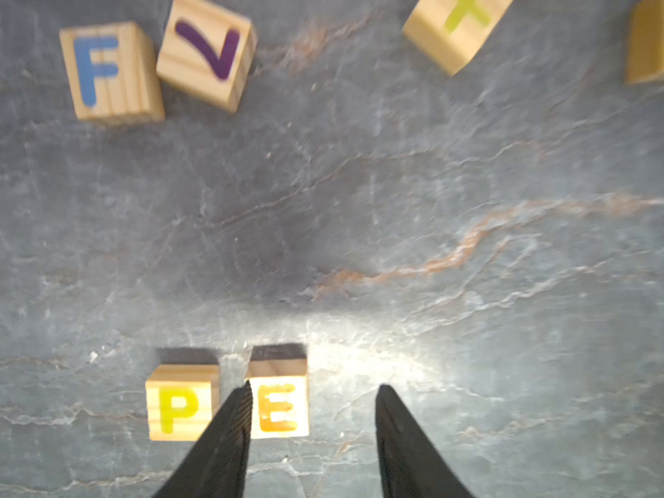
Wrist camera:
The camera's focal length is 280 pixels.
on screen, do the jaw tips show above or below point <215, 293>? below
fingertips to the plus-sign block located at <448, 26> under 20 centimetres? yes
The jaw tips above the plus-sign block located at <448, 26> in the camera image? no
